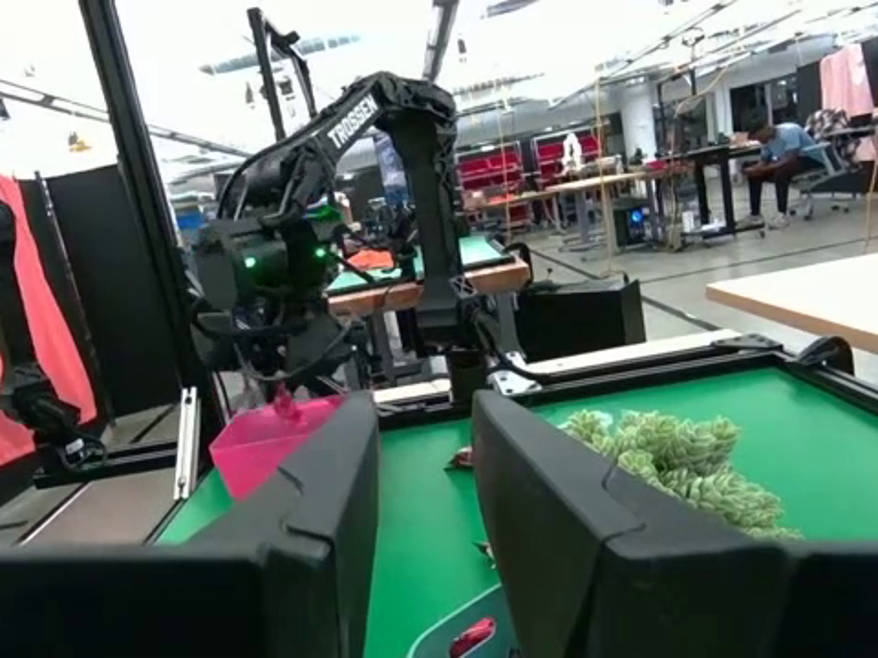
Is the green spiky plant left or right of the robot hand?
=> Right for the green spiky plant.
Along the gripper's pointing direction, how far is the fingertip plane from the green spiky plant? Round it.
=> I'd say 0.17 m.
